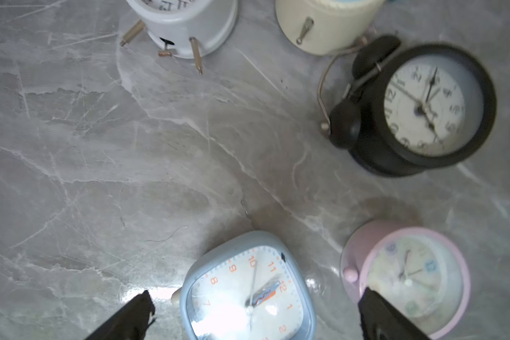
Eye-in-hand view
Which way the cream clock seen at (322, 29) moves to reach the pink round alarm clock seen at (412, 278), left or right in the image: right.
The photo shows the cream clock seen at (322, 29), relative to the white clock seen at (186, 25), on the right.
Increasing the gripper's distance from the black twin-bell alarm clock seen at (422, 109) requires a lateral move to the left.
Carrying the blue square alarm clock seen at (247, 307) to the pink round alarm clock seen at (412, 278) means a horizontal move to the right in the frame.
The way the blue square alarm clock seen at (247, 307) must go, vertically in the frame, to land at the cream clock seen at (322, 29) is up.
